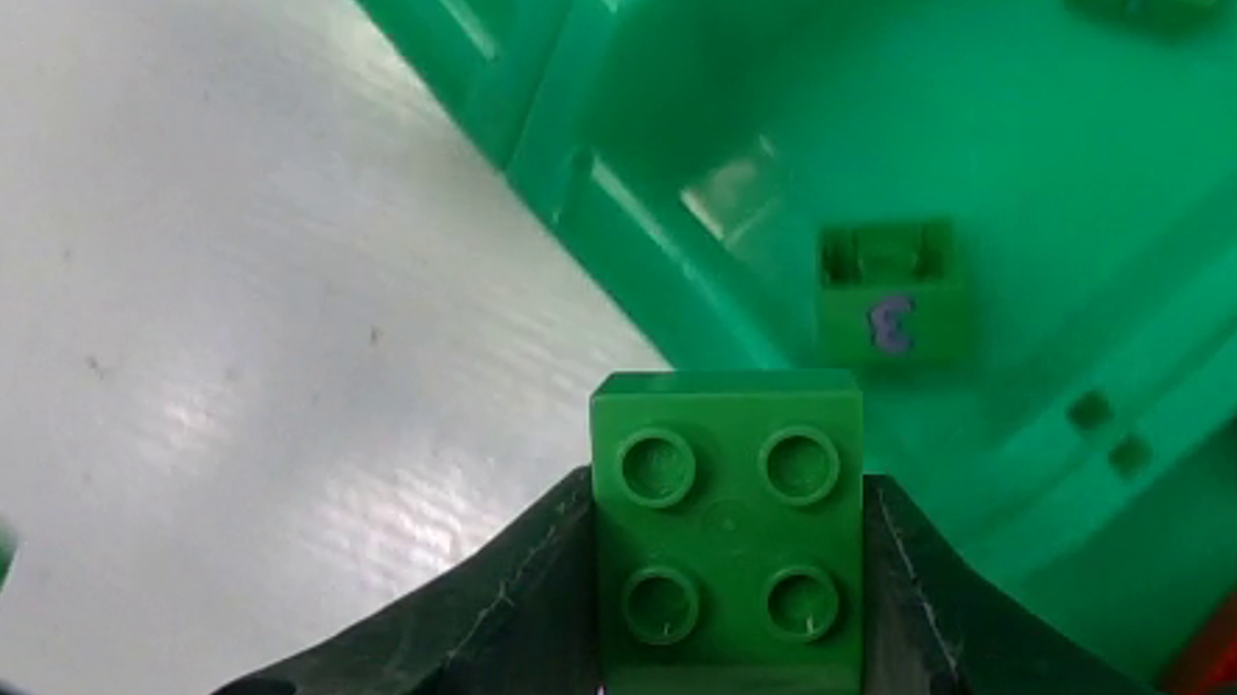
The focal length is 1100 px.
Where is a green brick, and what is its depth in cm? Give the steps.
Position in the image: (897, 311)
Edges: (819, 294), (967, 294)
Size in the image = 967 - 819 = 148 px
True size ≈ 3.1 cm
Depth = focal length × true size / size in the image = 1100 × 3.1 / 148 = 23.0 cm
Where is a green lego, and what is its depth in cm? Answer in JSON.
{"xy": [730, 473], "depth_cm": 13.2}
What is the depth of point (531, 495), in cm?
27.1
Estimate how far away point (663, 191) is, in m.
0.244
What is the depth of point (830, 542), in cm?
13.1
